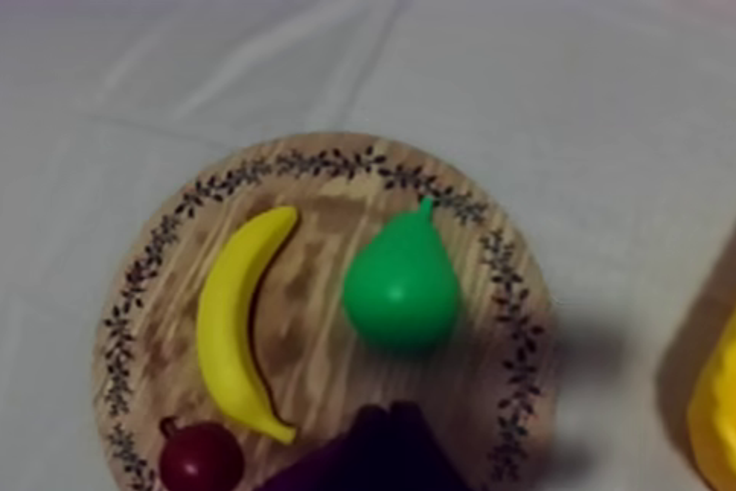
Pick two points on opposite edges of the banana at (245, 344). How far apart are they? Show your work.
Real size ≈ 12.2 cm
Edges: (245, 424), (247, 223)
Apparent size = sqrt((247 - 245)^2 + (424 - 223)^2) = 201 px
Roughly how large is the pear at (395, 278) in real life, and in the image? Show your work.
Real size ≈ 7.0 cm
Edges: (381, 232), (419, 353)
Apparent size = sqrt((419 - 381)^2 + (353 - 232)^2) = 127 px
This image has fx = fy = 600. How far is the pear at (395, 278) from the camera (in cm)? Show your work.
Depth = focal length * real size / apparent size = 600 * 7.0 / 127 = 33.1 cm
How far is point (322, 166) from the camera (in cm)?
38.4
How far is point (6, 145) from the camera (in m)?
0.443
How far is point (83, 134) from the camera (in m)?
0.431
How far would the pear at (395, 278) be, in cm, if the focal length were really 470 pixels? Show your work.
Depth = focal length * real size / apparent size = 470 * 7.0 / 127 = 25.9 cm
